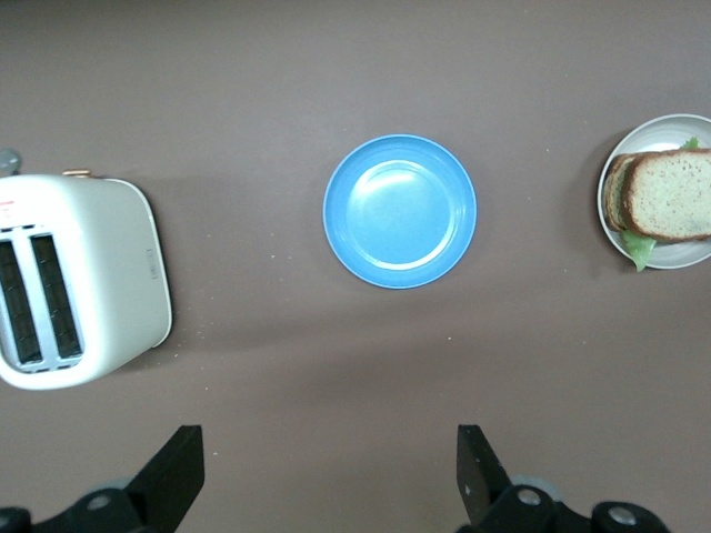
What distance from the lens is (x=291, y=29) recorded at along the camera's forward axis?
0.548 m

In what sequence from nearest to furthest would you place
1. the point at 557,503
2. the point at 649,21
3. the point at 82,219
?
the point at 557,503 < the point at 82,219 < the point at 649,21

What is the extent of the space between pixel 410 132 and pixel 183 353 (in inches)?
17.25

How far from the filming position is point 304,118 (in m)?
0.564

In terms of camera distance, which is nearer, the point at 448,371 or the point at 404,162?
the point at 404,162

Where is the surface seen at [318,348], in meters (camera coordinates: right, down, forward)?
(-0.057, 0.109, 0.608)

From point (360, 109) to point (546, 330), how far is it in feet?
1.305

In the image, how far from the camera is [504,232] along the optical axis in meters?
0.587

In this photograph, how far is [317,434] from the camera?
2.057 ft

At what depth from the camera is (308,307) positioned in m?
0.600

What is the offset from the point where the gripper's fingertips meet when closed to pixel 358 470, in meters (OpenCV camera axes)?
(0.009, 0.233, 0.471)

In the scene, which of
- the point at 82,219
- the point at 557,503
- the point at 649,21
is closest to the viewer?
the point at 557,503

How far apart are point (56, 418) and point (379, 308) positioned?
1.634ft

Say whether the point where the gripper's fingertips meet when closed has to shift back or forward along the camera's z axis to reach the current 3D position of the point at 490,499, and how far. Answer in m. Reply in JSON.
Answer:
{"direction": "back", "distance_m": 0.051}

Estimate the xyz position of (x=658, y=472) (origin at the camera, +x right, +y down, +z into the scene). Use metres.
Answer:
(0.447, 0.301, 0.637)

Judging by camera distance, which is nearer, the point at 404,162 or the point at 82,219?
the point at 82,219

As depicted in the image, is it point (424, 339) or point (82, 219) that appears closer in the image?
point (82, 219)

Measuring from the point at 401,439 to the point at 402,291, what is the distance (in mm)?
220

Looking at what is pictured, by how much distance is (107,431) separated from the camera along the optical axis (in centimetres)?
62.5

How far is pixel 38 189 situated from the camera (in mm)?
417

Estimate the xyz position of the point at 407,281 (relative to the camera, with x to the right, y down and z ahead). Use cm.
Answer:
(6.4, 1.4, 57.8)

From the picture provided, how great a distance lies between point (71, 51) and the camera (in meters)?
0.551

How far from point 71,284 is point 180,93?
0.930 ft

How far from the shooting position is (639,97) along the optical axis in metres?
0.563

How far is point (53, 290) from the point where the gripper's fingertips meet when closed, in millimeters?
416

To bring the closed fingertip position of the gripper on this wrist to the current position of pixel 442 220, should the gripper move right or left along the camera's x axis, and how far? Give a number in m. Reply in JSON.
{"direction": "right", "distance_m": 0.122}

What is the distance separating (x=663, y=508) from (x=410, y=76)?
0.732 m
